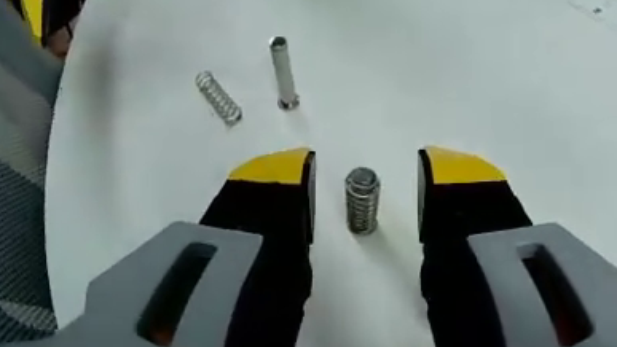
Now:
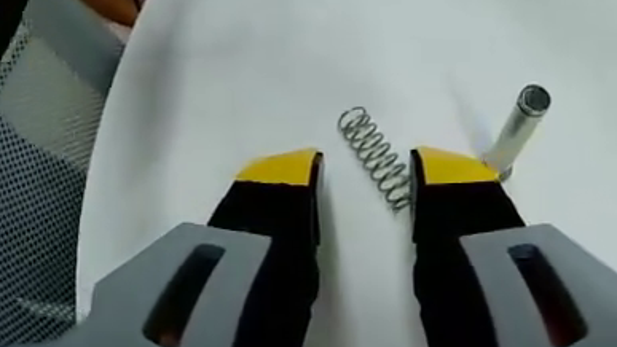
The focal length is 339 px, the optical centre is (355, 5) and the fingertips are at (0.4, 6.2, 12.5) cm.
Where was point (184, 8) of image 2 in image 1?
[116, 32]
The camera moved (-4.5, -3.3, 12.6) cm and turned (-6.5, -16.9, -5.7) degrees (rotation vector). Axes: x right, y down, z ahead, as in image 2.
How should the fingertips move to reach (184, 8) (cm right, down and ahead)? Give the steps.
Same point in image 1: (116, 32)
Lens distortion: too large to triangulate
Depth by eye ≈ 24.8 cm
Right of the camera ≈ -13.8 cm
Down from the camera ≈ 0.2 cm
From the fingertips = (right, down, depth) − fingertips = (-13.8, 0.2, 24.8) − (0.4, 6.2, 12.5) = (-14.2, -6.0, 12.3) cm
Is that point where the fingertips would close? no
